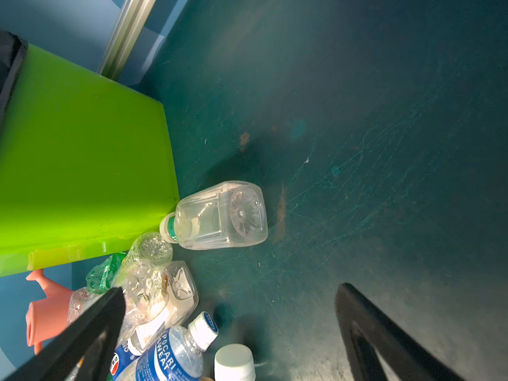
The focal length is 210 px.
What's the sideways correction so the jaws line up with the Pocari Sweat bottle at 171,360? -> Left by 52 mm.
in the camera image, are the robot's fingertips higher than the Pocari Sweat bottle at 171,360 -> Yes.
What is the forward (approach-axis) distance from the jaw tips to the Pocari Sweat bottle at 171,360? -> ~56 mm.
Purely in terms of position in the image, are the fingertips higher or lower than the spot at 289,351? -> Higher.
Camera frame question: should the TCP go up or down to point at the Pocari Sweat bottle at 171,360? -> Down.
